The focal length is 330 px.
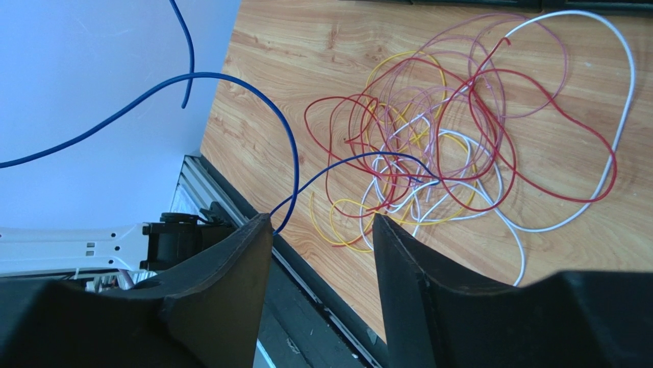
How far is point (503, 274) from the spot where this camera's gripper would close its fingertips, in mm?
194

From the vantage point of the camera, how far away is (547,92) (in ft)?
0.828

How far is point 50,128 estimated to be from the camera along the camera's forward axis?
0.622 meters

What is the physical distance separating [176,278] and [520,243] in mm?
256

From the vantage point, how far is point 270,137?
0.531 metres

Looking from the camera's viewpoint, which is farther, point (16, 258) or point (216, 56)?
point (216, 56)

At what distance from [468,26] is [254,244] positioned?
0.302 metres

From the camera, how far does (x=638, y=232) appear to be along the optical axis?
209 millimetres

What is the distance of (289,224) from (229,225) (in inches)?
6.20

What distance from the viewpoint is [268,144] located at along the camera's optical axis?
53.4cm

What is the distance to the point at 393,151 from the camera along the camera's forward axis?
35.4 centimetres

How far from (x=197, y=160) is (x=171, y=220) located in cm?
29.5

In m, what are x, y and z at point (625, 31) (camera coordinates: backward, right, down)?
(-0.223, 0.207, -0.103)

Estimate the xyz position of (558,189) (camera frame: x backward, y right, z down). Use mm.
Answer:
(-242, 176, 5)

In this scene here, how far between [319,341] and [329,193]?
182 mm

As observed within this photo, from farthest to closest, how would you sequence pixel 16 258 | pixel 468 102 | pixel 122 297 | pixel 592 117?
pixel 16 258, pixel 468 102, pixel 592 117, pixel 122 297

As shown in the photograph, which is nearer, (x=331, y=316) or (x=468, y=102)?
(x=468, y=102)

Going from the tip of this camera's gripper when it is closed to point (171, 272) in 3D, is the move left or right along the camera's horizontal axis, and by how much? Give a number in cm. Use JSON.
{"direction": "left", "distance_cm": 3.8}

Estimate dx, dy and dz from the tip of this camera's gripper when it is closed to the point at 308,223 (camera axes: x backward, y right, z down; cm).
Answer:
(-29.4, -1.7, 3.8)

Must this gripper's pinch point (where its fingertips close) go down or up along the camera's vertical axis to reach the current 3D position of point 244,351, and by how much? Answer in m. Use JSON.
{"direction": "down", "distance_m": 0.032}

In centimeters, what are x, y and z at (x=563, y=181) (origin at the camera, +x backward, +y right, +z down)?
(-24.0, 17.8, -0.1)

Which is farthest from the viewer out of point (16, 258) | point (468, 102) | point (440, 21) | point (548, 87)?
point (16, 258)

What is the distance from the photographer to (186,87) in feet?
2.336

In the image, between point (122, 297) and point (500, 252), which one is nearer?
point (122, 297)

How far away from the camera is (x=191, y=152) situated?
78.7 centimetres

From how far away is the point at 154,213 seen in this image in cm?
82.2

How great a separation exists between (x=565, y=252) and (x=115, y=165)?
79.5cm
